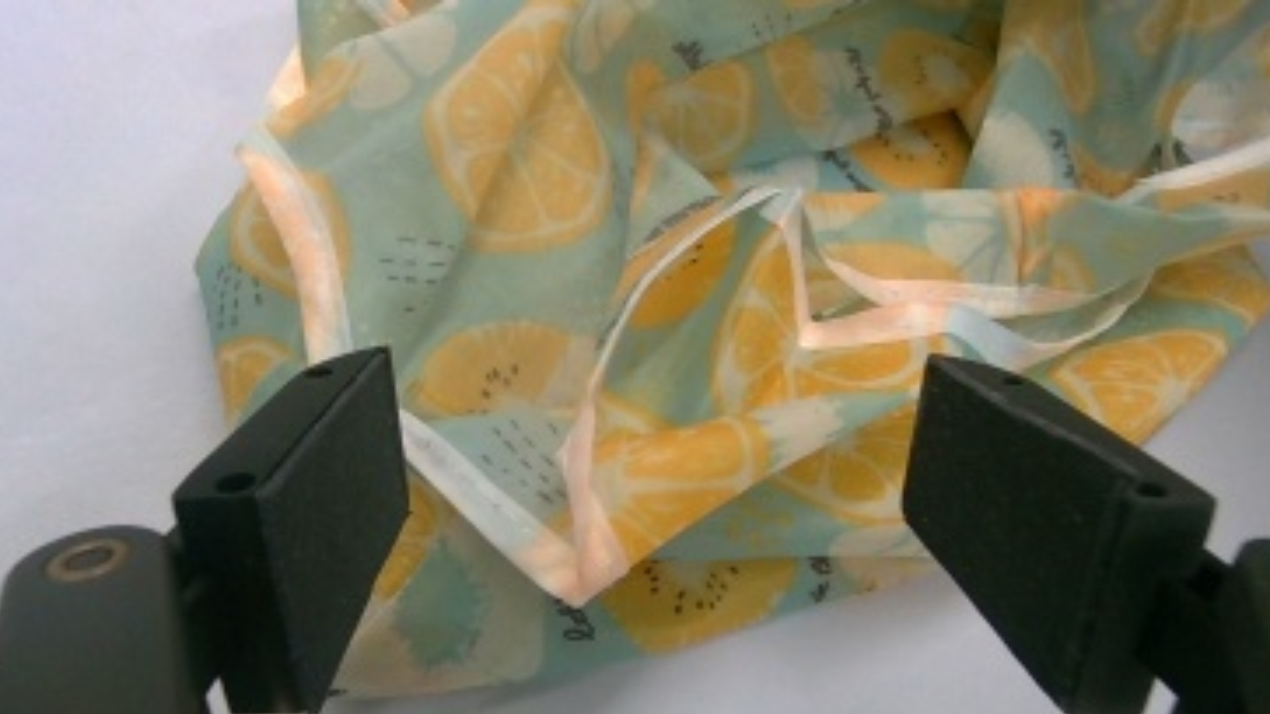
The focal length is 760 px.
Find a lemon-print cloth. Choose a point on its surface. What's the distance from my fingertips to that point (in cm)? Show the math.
Where the fingertips would meet: pixel (639, 387), depth ≈ 10.8 cm
Lemon-print cloth: pixel (575, 271), depth ≈ 15.7 cm
Forward = object depth - fingertip depth = 15.7 - 10.8 = 4.9 cm
Right of the fingertips ≈ -1.1 cm
Down from the fingertips ≈ -2.6 cm
Distance = √(forward² + right² + down²) = √(4.9² + (-1.1)² + (-2.6)²) = 5.7 cm
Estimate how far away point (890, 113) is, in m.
0.243
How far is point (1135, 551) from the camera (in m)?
0.073
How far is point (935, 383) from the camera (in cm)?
9.9
